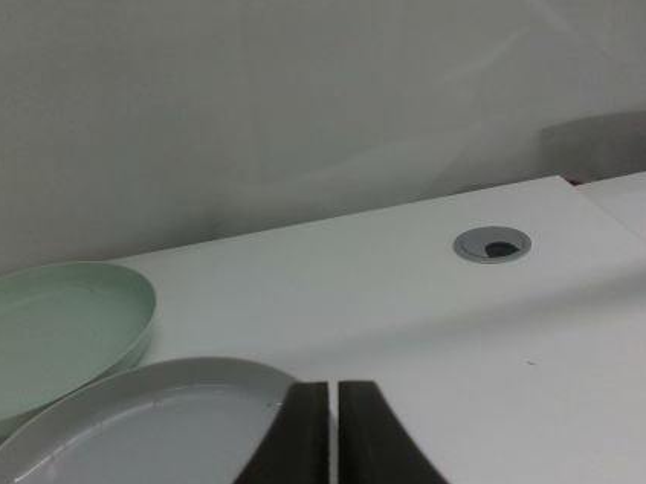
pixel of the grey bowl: (141, 448)
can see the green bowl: True
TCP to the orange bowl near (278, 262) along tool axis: Orange bowl not visible
